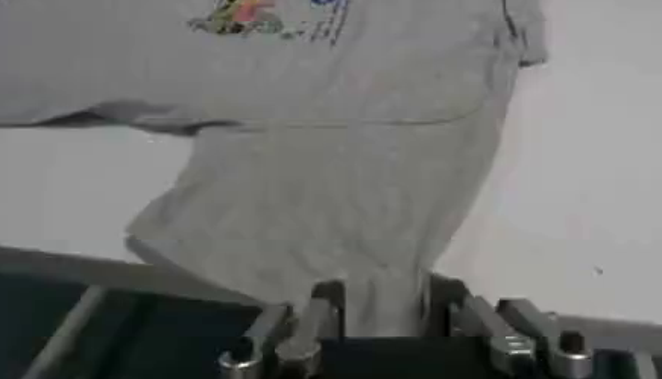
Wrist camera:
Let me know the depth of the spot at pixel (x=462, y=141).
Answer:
The distance between the lens and the spot at pixel (x=462, y=141) is 12.2 inches.
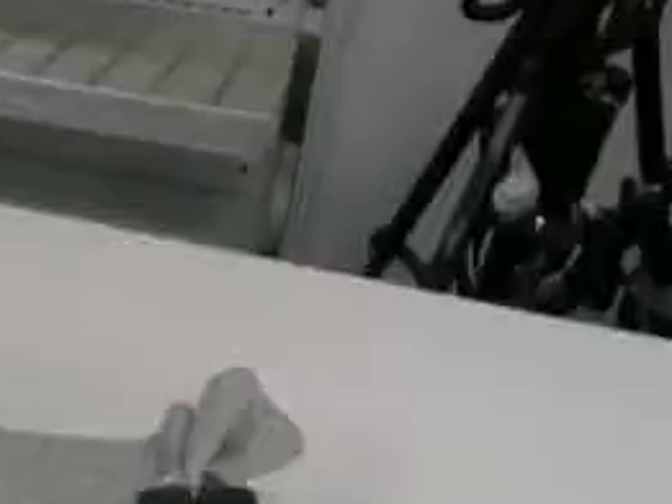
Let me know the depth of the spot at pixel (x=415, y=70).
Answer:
The distance between the lens and the spot at pixel (x=415, y=70) is 44.6 inches.
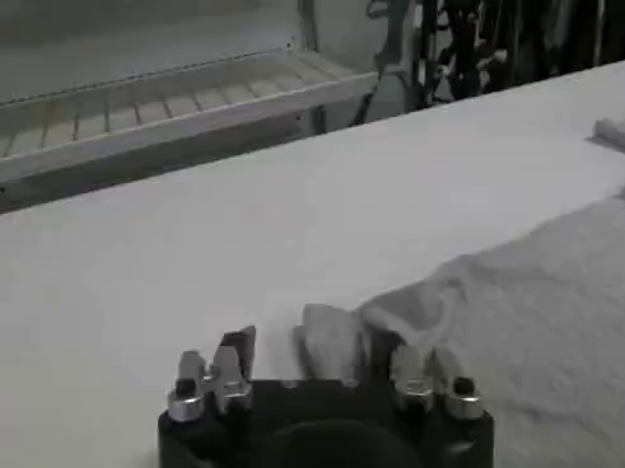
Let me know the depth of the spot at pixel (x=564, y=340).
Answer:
The distance between the lens and the spot at pixel (x=564, y=340) is 8.7 inches.
